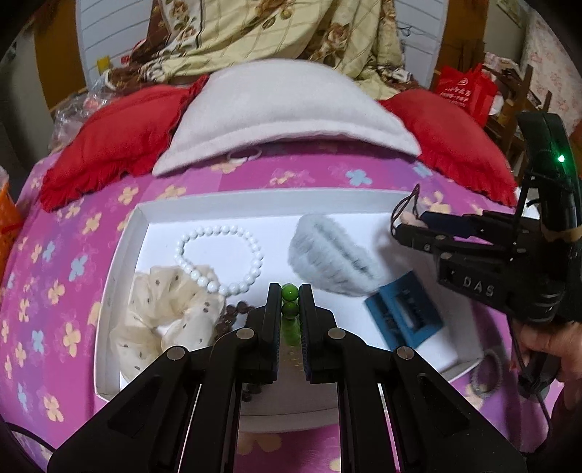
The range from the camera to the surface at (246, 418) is 12.6 cm.
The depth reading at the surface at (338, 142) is 35.8 cm.
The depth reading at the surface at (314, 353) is 7.3 cm.
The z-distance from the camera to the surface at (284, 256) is 21.9 cm.
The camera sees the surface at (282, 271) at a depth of 20.9 cm.
